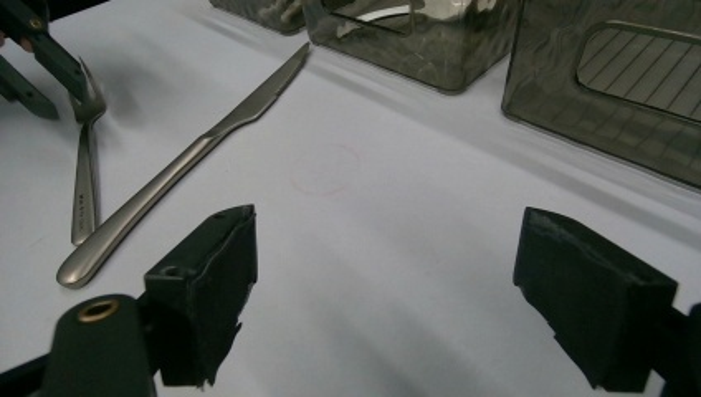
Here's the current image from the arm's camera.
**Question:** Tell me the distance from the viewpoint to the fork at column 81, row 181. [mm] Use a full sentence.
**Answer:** The distance between the lens and the fork at column 81, row 181 is 222 millimetres.

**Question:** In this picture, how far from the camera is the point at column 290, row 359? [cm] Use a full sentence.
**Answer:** The estimated depth of the point at column 290, row 359 from the camera is 13.7 centimetres.

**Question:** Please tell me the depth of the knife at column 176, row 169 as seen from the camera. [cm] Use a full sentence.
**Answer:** The knife at column 176, row 169 sits 21.4 centimetres from the camera.

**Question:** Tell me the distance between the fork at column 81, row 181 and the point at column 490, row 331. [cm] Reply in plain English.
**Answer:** Straight-line distance, the fork at column 81, row 181 to the point at column 490, row 331: 24.5 centimetres.

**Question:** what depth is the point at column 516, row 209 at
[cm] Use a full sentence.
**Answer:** The distance from the camera to the point at column 516, row 209 is 16.4 centimetres.

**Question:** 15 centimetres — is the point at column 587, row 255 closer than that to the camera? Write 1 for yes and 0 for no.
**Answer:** 1

